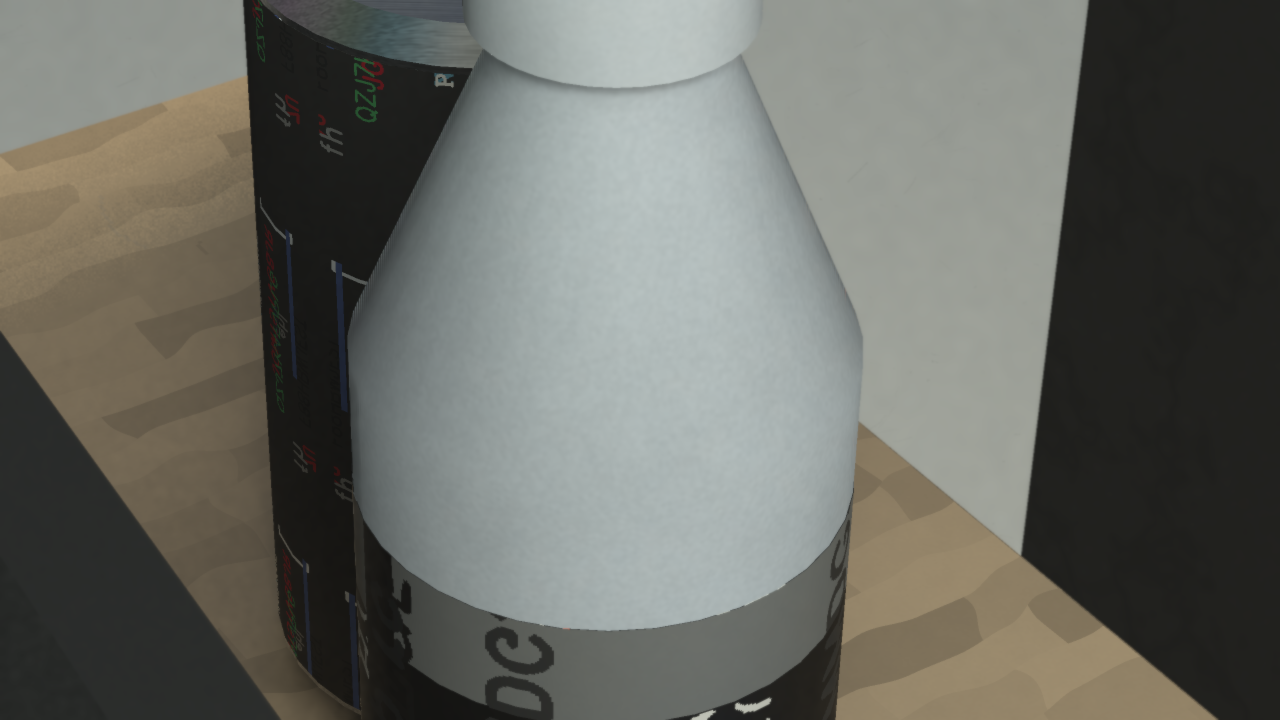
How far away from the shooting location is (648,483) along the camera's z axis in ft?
1.05

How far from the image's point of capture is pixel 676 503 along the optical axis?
0.32 metres

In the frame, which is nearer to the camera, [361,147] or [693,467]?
[693,467]

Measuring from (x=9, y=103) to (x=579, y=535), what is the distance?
1.70 meters

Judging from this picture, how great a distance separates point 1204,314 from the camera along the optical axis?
77.4cm

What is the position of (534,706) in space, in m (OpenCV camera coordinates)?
(-0.011, 0.037, 0.337)

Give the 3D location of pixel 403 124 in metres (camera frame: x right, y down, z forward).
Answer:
(-0.030, -0.030, 0.401)

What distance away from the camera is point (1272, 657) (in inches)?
31.35

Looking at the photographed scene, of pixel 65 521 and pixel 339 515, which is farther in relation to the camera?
pixel 339 515

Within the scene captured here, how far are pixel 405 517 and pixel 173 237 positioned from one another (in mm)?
250

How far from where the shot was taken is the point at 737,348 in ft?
1.05

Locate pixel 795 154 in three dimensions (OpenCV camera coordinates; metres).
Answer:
(0.095, -0.125, 1.943)

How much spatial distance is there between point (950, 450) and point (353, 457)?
1.38m

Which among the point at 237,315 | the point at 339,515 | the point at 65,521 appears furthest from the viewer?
the point at 237,315

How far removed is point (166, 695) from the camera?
0.736 ft

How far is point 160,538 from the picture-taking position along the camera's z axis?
50.4 cm

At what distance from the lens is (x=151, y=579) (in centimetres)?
23.5

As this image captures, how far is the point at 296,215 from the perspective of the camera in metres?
0.42

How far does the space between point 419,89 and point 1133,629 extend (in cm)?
48.4

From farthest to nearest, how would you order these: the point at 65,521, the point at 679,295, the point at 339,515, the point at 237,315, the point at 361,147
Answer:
the point at 237,315 → the point at 339,515 → the point at 361,147 → the point at 679,295 → the point at 65,521

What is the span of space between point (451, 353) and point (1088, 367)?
0.52 metres

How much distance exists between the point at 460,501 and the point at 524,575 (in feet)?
0.03

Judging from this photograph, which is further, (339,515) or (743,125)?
(339,515)
